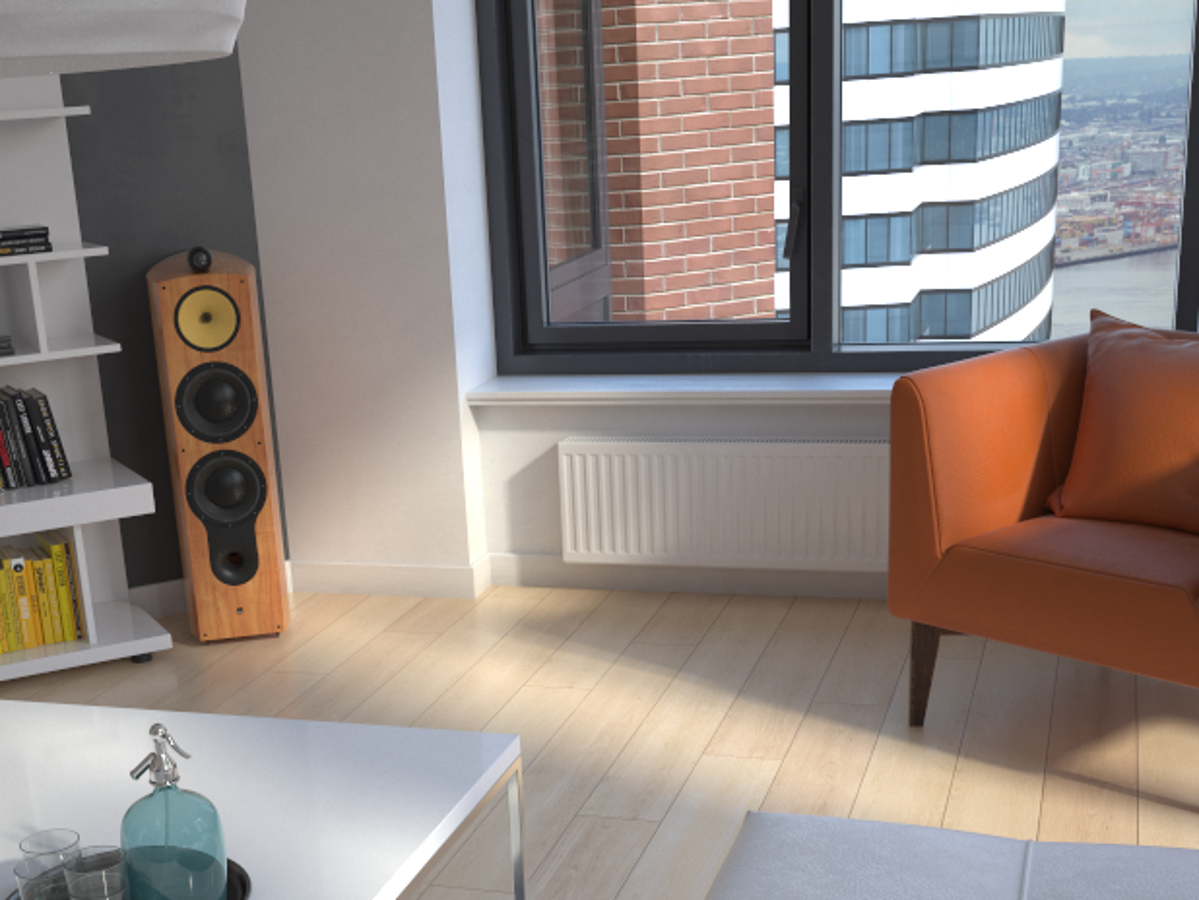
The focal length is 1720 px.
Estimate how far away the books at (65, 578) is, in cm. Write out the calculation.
Edges: (55, 531), (77, 639)
Physical size ≈ 30.5 cm
Size in the image = sqrt((77 - 55)^2 + (639 - 531)^2) = 110 px
Distance = focal length * physical size / size in the image = 1720 * 30.5 / 110 = 476.9 cm
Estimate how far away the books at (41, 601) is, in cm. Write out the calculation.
Edges: (34, 549), (50, 643)
Physical size ≈ 26.1 cm
Size in the image = sqrt((50 - 34)^2 + (643 - 549)^2) = 95 px
Distance = focal length * physical size / size in the image = 1720 * 26.1 / 95 = 472.5 cm
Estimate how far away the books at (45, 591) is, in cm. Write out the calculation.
Edges: (36, 541), (57, 642)
Physical size ≈ 28.3 cm
Size in the image = sqrt((57 - 36)^2 + (642 - 541)^2) = 103 px
Distance = focal length * physical size / size in the image = 1720 * 28.3 / 103 = 472.6 cm
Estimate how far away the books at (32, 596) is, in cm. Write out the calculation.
Edges: (25, 560), (38, 645)
Physical size ≈ 23.5 cm
Size in the image = sqrt((38 - 25)^2 + (645 - 560)^2) = 86 px
Distance = focal length * physical size / size in the image = 1720 * 23.5 / 86 = 470.0 cm
